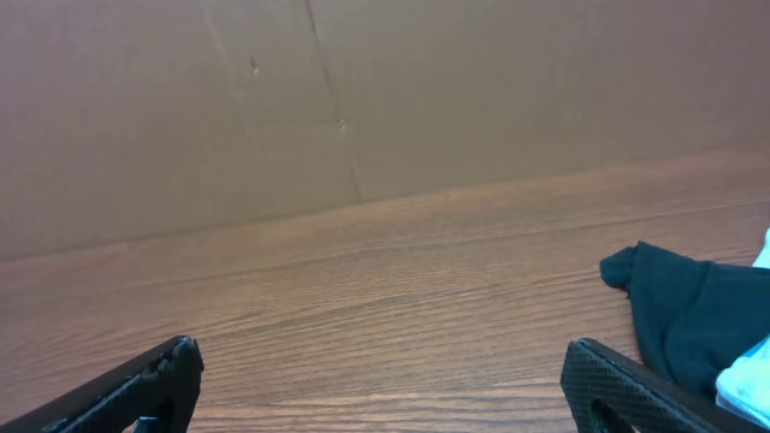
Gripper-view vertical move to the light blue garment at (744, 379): down
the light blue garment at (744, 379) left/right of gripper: right
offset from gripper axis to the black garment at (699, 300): right by 23.1 centimeters / down by 10.2 centimeters
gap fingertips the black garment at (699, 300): 29.9 centimeters
